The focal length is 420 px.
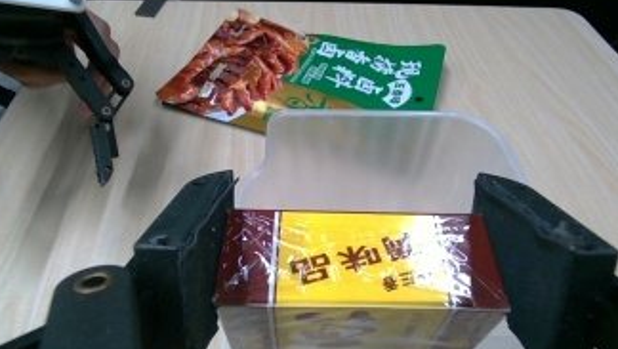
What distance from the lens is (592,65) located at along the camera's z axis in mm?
437

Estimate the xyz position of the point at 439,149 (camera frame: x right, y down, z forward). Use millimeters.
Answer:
(78, -15, 246)

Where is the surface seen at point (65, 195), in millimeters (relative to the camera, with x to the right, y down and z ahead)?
(-172, 15, 294)

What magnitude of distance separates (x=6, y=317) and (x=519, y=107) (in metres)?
0.422

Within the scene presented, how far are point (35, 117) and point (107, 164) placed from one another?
5.39 inches

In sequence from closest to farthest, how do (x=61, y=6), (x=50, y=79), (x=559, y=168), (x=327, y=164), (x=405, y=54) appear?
(x=61, y=6) < (x=327, y=164) < (x=50, y=79) < (x=559, y=168) < (x=405, y=54)

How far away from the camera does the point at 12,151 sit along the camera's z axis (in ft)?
1.038

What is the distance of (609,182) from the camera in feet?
1.077

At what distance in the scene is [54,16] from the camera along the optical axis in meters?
0.240

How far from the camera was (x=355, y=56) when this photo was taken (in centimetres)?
40.3

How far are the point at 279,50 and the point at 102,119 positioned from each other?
0.194 meters

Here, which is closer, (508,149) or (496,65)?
(508,149)

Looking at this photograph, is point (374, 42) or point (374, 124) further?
point (374, 42)

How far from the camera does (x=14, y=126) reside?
33.3cm

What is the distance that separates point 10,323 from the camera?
0.771 ft

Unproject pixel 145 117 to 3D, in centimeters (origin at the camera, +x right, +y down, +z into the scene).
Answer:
(-13.7, -4.8, 34.9)

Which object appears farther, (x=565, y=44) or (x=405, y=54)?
(x=565, y=44)

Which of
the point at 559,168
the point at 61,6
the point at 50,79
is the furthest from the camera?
the point at 559,168

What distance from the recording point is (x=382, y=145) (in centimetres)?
24.4

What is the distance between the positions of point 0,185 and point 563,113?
0.469 meters

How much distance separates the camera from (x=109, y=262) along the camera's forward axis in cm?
26.2

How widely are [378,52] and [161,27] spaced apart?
0.230 m

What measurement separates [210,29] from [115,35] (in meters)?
0.096
